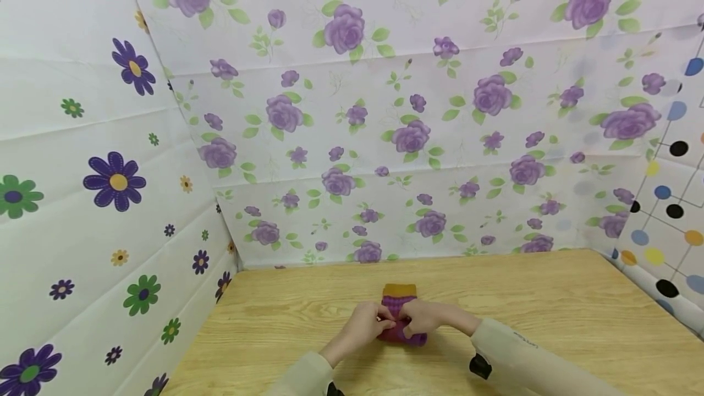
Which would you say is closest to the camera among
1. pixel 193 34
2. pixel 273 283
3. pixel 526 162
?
pixel 193 34

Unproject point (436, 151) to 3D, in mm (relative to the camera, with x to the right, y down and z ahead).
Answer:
(194, -125, 638)

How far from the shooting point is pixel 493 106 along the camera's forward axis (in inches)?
23.11

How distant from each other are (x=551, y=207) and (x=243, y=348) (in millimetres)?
824

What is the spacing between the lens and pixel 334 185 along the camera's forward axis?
2.255ft

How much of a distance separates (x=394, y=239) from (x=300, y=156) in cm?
35.5

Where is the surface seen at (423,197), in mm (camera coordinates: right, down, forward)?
(178, -4, 697)

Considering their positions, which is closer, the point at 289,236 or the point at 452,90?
the point at 452,90

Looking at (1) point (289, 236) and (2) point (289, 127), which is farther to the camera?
(1) point (289, 236)

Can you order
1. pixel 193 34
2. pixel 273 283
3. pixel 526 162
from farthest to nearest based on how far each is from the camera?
pixel 273 283
pixel 526 162
pixel 193 34

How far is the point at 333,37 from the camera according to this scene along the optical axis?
0.535m

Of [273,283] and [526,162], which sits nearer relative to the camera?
[526,162]

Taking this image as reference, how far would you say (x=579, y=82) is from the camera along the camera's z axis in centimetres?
56.4

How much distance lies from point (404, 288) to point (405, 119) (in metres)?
0.436

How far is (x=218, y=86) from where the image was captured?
1.854 feet

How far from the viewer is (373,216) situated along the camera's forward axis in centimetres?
72.8

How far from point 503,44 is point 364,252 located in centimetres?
62.1

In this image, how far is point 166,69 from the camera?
53.6cm

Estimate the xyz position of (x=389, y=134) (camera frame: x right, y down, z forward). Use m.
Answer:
(0.081, -0.164, 0.623)

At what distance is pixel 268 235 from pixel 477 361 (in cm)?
57.4

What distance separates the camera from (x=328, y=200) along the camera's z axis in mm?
708

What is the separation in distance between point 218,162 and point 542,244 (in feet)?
2.858

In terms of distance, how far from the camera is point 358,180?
68.1 centimetres
